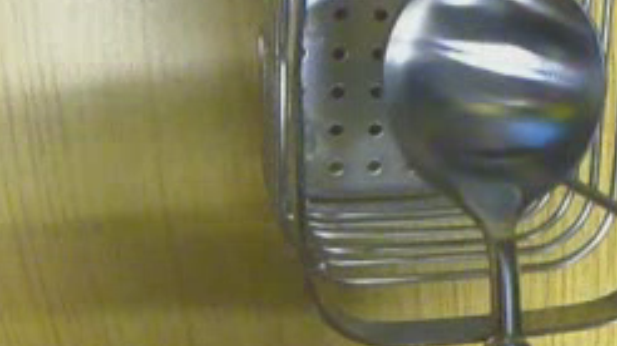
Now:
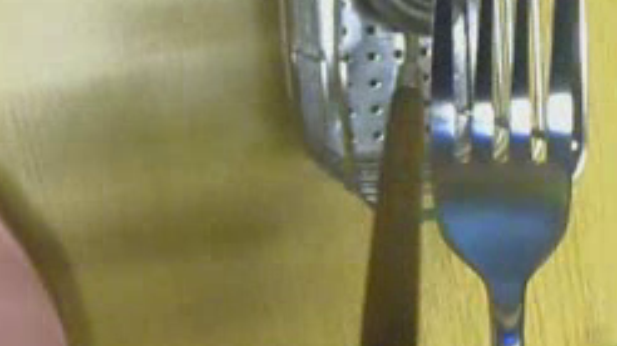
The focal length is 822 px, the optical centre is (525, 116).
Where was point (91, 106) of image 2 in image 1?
out of view
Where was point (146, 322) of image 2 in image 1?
out of view
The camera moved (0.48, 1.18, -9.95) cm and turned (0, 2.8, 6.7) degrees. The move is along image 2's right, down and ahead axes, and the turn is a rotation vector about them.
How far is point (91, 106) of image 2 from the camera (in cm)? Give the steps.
Match in image 1: out of view, so can't triangulate
Depth by eye ≈ 28.0 cm
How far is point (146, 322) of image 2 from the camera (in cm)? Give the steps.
Match in image 1: out of view, so can't triangulate
Depth by eye ≈ 29.8 cm
